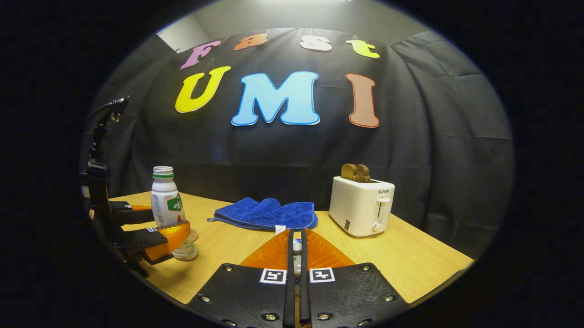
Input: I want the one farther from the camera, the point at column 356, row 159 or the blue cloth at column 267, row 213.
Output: point at column 356, row 159
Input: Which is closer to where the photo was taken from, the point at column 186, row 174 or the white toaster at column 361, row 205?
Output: white toaster at column 361, row 205
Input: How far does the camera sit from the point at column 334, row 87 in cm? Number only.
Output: 54.5
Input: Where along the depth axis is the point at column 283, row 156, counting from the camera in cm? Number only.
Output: 54.9
